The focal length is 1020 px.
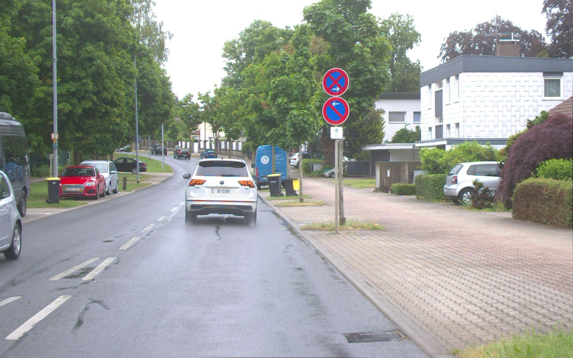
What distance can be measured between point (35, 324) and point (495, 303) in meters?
4.53

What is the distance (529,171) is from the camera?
2956cm

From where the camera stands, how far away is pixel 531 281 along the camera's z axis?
12.0 metres

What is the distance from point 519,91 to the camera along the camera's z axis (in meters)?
56.7

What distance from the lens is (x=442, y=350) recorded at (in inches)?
313

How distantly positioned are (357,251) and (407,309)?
6.47 m

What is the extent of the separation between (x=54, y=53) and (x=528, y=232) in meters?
26.3

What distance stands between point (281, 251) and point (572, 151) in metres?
14.9

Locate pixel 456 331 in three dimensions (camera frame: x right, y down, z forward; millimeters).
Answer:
(1476, 1332, 8784)

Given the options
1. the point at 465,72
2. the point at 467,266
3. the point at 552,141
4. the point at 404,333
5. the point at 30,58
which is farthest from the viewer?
the point at 465,72

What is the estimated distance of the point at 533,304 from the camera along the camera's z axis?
10210mm

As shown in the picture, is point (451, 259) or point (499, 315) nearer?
point (499, 315)

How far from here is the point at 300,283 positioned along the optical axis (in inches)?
494

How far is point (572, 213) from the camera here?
21.8 m

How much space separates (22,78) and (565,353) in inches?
1189

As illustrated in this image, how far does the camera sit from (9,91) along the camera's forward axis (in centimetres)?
3605

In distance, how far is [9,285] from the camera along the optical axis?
12.6 m

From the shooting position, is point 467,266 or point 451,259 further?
point 451,259

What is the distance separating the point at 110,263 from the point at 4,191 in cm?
214

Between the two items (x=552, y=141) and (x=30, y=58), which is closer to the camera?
(x=552, y=141)

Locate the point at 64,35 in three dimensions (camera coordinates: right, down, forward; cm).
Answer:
(-769, -486, 3576)

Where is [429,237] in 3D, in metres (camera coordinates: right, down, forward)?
(2.71, 1.16, 19.10)

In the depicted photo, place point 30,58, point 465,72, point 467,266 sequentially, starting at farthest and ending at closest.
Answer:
point 465,72 > point 30,58 > point 467,266
